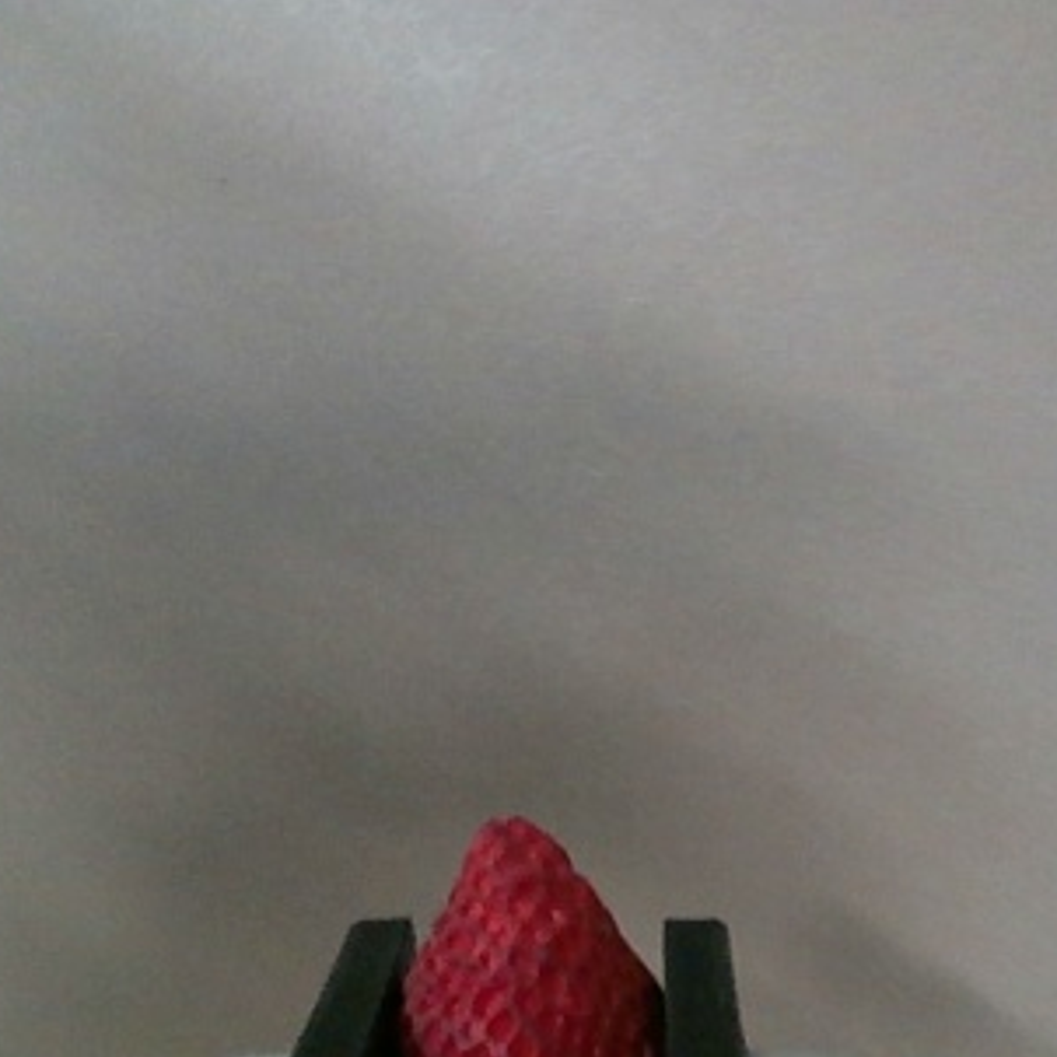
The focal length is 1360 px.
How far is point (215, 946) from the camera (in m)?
0.252
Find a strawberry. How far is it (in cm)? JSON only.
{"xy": [530, 1020], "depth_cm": 13.2}
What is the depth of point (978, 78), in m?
0.222
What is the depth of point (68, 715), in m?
0.264
